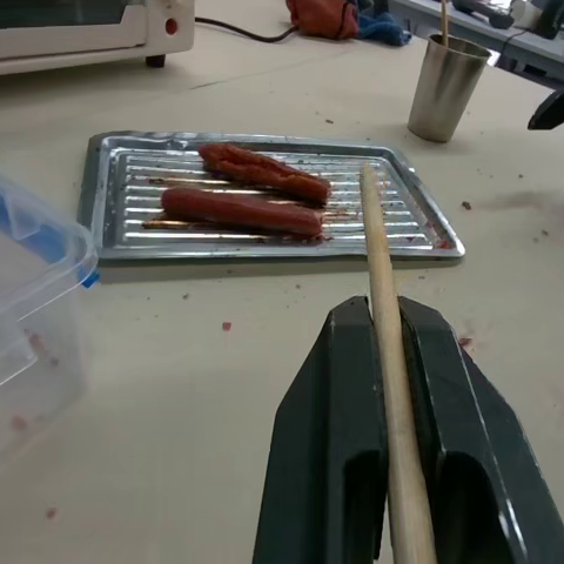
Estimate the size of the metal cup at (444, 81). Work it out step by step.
Physical size ≈ 10.2 cm
Endpoints: (420, 137), (462, 40)
Apparent size = sqrt((462 - 420)^2 + (137 - 40)^2) = 106 px
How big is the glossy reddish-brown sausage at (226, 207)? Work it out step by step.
Physical size ≈ 9.4 cm
Endpoints: (161, 198), (321, 222)
Apparent size = sqrt((321 - 161)^2 + (222 - 198)^2) = 162 px
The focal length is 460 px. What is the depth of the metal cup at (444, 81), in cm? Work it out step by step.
Distance = focal length * physical size / apparent size = 460 * 10.2 / 106 = 44.3 cm
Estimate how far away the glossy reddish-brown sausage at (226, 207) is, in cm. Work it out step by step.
Distance = focal length * physical size / apparent size = 460 * 9.4 / 162 = 26.7 cm
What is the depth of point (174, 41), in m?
0.43
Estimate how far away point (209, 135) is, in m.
0.34
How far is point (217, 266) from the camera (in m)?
0.25
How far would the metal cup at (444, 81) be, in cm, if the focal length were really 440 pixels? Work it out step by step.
Distance = focal length * physical size / apparent size = 440 * 10.2 / 106 = 42.3 cm
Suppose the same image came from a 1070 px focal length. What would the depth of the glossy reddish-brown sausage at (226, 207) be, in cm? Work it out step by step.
Distance = focal length * physical size / apparent size = 1070 * 9.4 / 162 = 62.1 cm
